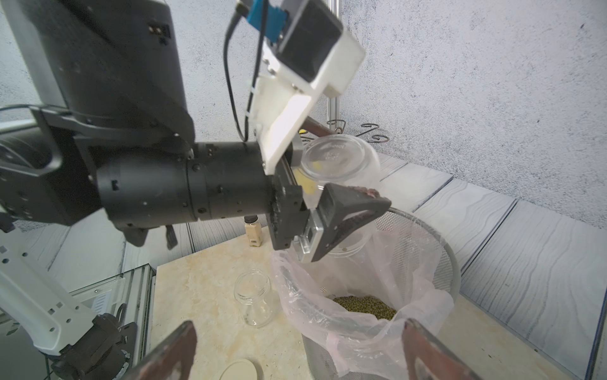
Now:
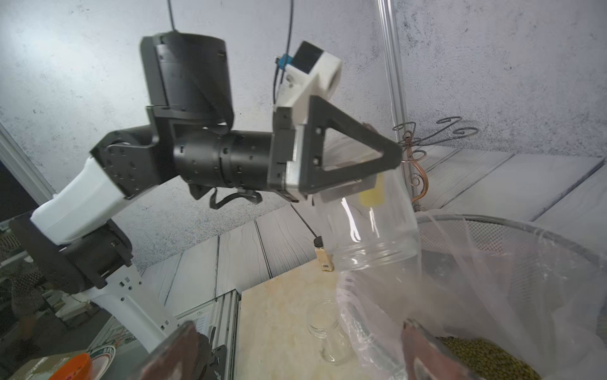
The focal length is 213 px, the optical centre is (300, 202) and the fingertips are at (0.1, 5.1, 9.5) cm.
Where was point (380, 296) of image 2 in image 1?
[306, 264]
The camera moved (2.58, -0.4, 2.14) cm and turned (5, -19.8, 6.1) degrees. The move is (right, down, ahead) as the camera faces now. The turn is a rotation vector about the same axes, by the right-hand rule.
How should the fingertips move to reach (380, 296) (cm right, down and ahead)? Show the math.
Match in image 1: (306, 264)
Lens distortion: small, but non-square pixels can throw off triangulation
Depth by eye ~ 29.6 cm
Right of the camera ~ 11.2 cm
Down from the camera ~ 12.2 cm
Offset = (right, down, depth) - fingertips = (11.2, 12.2, 29.6) - (0.1, 5.1, 9.5) = (11.1, 7.1, 20.1) cm
Between the fingers? no
